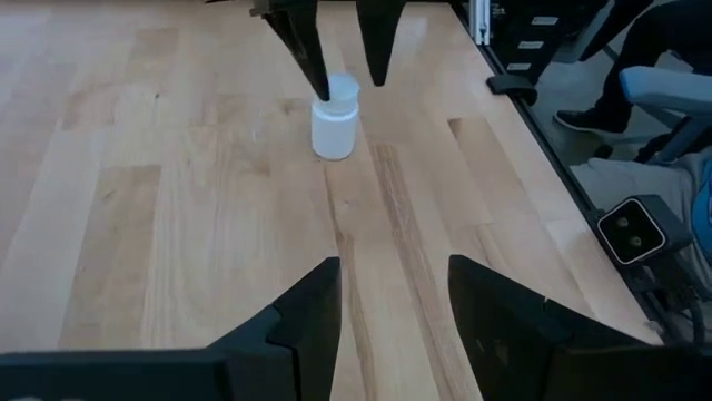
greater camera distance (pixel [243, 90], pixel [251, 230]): pixel [243, 90]
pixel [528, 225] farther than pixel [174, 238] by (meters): 0.044
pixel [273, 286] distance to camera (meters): 0.263
